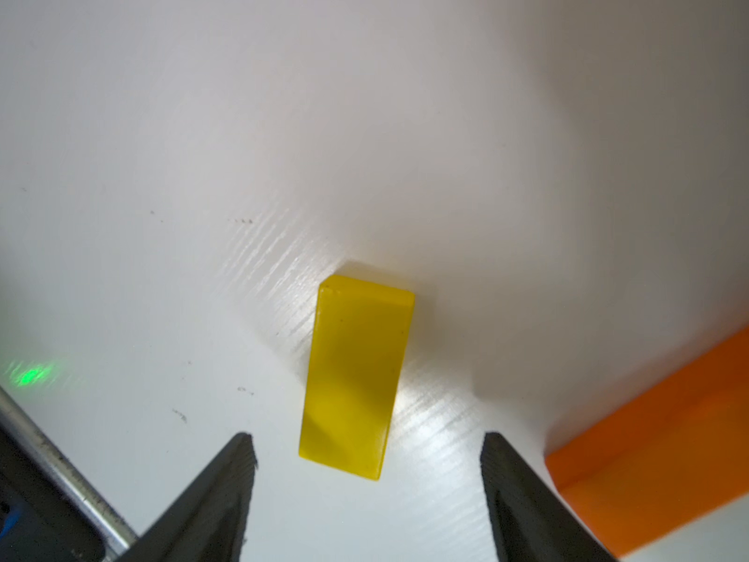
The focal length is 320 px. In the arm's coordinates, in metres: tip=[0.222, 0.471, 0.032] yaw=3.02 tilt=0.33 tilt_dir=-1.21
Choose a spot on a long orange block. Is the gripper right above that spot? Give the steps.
Long orange block: at (687, 438)
Where the gripper would land: (365, 443)
Error right in the picture ~ 0.090 m
Error up in the picture ~ 0.010 m
Picture right, in the arm's axes = (cos(yaw), sin(yaw)) = (cos(3.02), sin(3.02)) = (-0.993, 0.121)
Picture up, in the arm's axes = (-sin(yaw), cos(yaw)) = (-0.121, -0.993)
Move = error right * picture right + error up * picture up = 0.090 * (-0.993, 0.121) + 0.010 * (-0.121, -0.993) = (-0.091, 0.001) m
Goal = tip + move = (0.222, 0.471) + (-0.091, 0.001) = (0.131, 0.472) m
Length of the move = sqrt((-0.091)**2 + 0.001**2) = 0.091 m
Lined up (within 0.02 m)? 0.091 >= 0.02, so no
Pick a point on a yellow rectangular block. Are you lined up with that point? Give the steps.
Yellow rectangular block: at (355, 378)
Where the gripper would land: (365, 443)
Error right in the picture ~ -0.004 m
Error up in the picture ~ 0.021 m
Picture right, in the arm's axes = (cos(yaw), sin(yaw)) = (cos(3.02), sin(3.02)) = (-0.993, 0.121)
Picture up, in the arm's axes = (-sin(yaw), cos(yaw)) = (-0.121, -0.993)
Move = error right * picture right + error up * picture up = -0.004 * (-0.993, 0.121) + 0.021 * (-0.121, -0.993) = (0.001, -0.021) m
Goal = tip + move = (0.222, 0.471) + (0.001, -0.021) = (0.223, 0.450) m
Length of the move = sqrt(0.001**2 + (-0.021)**2) = 0.021 m
Lined up (within 0.02 m)? 0.021 >= 0.02, so no
